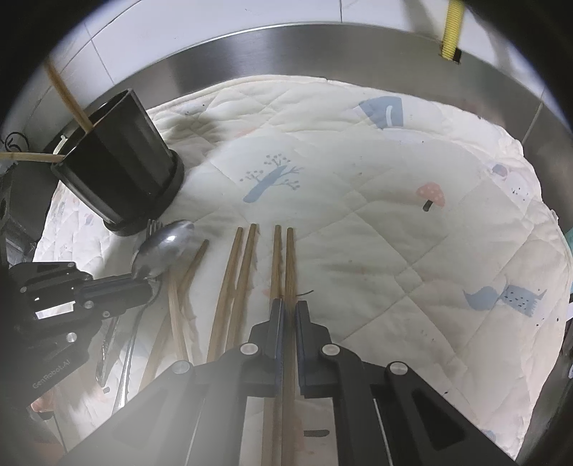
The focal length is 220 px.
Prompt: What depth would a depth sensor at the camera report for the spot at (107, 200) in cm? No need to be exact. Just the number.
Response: 14

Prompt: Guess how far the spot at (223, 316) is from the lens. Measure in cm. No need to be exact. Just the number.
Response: 13

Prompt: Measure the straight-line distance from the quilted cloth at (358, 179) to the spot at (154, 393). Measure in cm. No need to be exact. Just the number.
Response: 18

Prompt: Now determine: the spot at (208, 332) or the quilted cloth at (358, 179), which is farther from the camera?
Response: quilted cloth at (358, 179)

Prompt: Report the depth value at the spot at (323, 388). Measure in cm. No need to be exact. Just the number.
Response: 7

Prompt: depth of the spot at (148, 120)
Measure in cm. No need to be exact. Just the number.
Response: 14

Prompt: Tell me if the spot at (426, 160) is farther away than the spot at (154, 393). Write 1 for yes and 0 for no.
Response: 1

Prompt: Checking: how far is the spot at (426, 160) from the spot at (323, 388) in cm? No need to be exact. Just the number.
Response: 20

